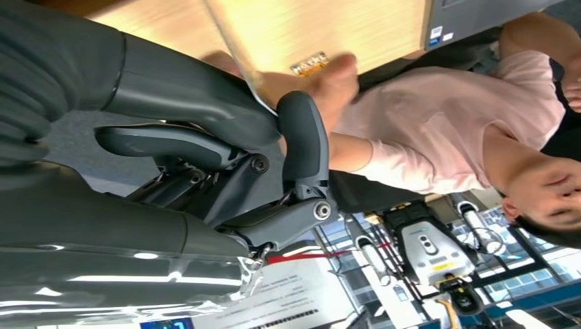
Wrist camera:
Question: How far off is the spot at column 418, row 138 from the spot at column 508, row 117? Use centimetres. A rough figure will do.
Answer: 20 cm

